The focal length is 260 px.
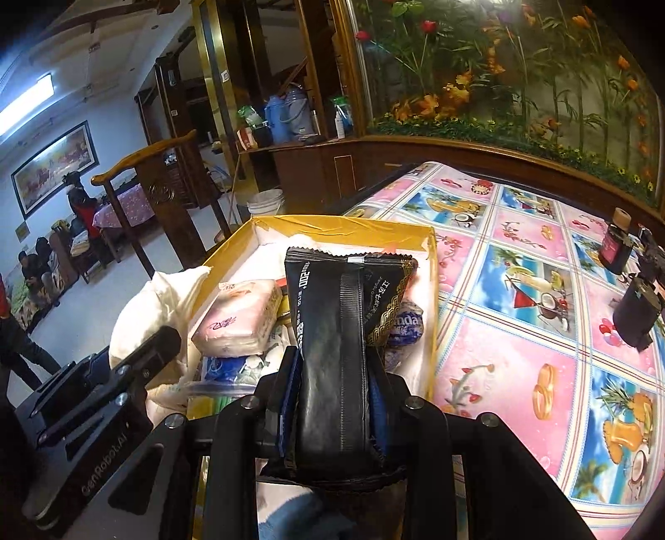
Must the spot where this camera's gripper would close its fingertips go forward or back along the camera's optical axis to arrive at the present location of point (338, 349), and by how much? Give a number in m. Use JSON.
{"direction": "back", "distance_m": 0.029}

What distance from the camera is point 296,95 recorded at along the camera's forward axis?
1287mm

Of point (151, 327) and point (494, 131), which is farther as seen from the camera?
point (494, 131)

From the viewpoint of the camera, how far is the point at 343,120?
1.296 metres

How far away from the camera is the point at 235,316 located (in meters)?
0.177

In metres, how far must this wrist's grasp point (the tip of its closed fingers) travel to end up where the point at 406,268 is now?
0.067

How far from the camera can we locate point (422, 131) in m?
1.081

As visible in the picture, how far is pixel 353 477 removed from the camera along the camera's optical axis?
0.073m

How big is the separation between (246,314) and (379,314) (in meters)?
0.098

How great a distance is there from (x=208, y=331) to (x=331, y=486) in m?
0.136

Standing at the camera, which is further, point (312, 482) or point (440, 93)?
point (440, 93)

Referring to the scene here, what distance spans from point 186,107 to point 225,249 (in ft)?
12.676

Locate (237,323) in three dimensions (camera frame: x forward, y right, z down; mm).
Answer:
(171, -64, 26)

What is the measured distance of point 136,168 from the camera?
0.651 meters

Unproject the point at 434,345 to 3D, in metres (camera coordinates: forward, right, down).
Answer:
(0.151, 0.068, 0.038)

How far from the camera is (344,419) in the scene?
0.083m

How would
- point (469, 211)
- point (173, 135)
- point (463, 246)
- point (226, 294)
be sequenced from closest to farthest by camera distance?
point (226, 294) < point (463, 246) < point (469, 211) < point (173, 135)

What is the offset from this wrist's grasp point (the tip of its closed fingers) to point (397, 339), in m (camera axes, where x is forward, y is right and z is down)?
(0.036, 0.045, -0.001)

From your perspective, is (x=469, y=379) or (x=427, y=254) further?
(x=427, y=254)

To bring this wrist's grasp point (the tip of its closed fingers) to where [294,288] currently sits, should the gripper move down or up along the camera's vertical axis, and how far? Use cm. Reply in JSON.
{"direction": "up", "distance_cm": 3.6}

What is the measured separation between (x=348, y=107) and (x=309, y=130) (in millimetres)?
310

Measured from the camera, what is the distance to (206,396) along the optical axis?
156mm

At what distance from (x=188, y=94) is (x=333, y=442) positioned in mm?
4755

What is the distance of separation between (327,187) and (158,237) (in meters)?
2.588

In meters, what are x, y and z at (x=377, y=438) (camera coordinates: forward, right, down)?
(0.072, 0.016, 0.050)

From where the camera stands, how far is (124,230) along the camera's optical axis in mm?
671

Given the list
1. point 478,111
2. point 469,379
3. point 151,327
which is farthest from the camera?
point 478,111
